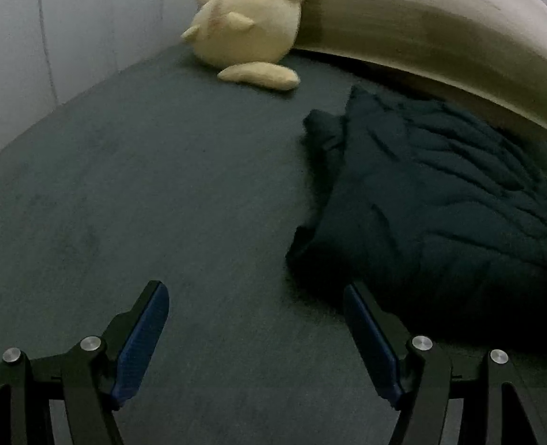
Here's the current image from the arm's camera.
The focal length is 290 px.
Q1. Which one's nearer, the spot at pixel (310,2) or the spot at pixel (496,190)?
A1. spot at pixel (496,190)

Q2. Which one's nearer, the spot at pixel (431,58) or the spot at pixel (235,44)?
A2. spot at pixel (235,44)

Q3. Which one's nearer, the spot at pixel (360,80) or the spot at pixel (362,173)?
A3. spot at pixel (362,173)

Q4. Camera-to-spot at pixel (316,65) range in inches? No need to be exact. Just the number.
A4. 21

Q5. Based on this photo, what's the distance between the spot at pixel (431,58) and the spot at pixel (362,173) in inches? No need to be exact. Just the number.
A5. 18

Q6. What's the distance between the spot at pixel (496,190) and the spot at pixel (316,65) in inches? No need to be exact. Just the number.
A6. 17

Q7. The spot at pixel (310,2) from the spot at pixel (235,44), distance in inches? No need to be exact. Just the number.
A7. 10

